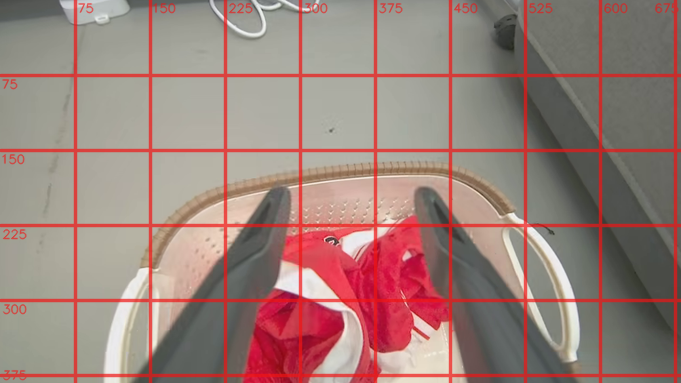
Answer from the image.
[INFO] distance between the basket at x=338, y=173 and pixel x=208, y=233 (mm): 117
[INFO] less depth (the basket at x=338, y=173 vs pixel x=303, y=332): pixel x=303, y=332
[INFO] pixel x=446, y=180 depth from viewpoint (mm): 288
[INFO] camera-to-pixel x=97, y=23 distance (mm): 535
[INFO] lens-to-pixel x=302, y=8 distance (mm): 588
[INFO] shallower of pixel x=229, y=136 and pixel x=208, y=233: pixel x=208, y=233
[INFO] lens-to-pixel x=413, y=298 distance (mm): 315
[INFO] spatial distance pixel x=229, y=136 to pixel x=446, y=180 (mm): 309
